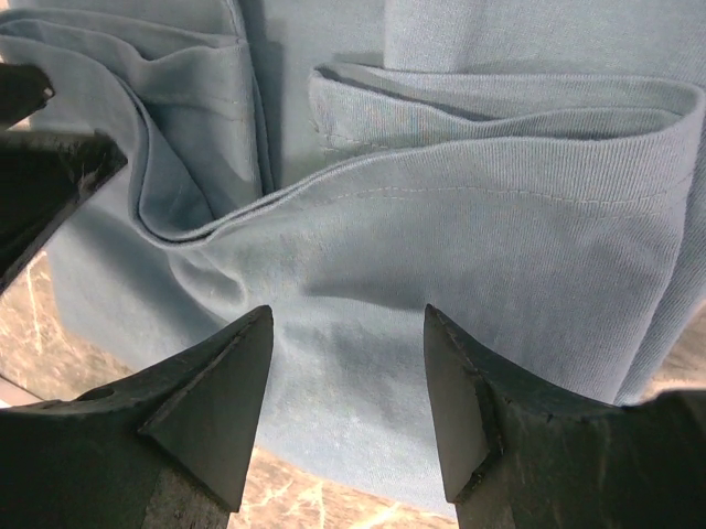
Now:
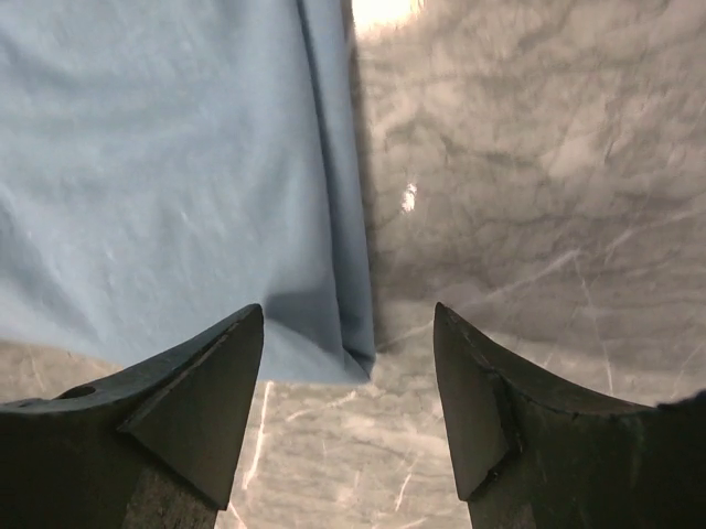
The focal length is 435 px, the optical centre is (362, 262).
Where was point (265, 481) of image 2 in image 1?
out of view
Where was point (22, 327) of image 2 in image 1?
hidden
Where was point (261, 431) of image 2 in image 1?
[390, 511]
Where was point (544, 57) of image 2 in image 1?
out of view
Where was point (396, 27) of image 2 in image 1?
out of view
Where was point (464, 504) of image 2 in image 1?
on the gripper
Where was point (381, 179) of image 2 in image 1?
hidden
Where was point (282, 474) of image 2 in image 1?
out of view
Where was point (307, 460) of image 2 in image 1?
out of view
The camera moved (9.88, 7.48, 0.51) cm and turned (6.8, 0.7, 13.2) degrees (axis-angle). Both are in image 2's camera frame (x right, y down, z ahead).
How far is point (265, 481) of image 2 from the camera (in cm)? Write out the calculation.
Same point in image 1: out of view, so can't triangulate
Depth by eye ~ 24.0 cm
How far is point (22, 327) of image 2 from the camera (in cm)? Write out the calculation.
Same point in image 1: hidden, so can't triangulate
Depth by eye ~ 21.3 cm
